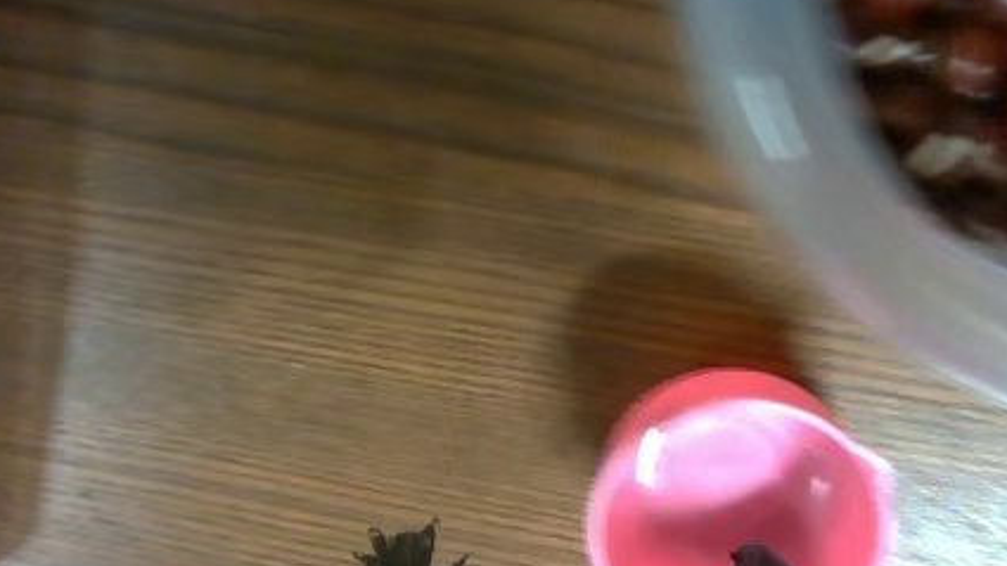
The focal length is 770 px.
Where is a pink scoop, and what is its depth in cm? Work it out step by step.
Location: (733, 470)
Opposite edges: (587, 517), (892, 502)
Size in the image = √((892 - 587)² + (517 - 502)²) = 305 px
True size ≈ 5.0 cm
Depth = focal length × true size / size in the image = 770 × 5.0 / 305 = 12.6 cm
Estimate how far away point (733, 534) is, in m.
0.14
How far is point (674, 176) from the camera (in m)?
0.13
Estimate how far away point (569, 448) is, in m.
0.14
